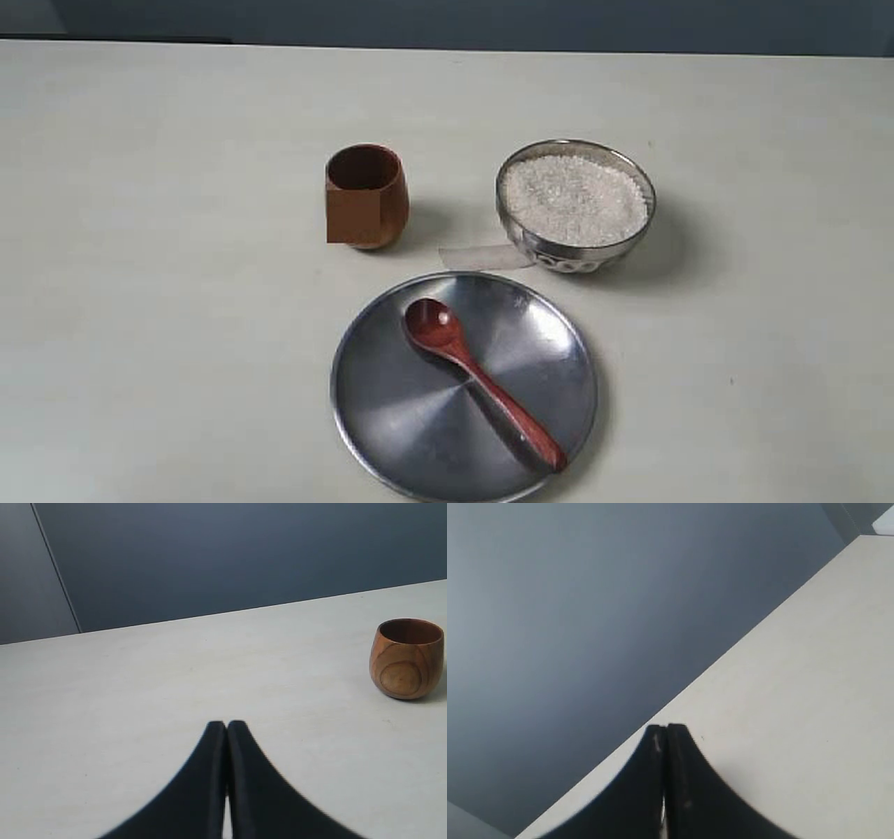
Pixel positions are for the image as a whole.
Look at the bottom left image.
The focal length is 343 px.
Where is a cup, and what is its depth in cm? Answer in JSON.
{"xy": [407, 658], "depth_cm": 36.4}
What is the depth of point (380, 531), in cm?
84.6
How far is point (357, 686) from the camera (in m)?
0.43
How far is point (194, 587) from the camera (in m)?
0.91
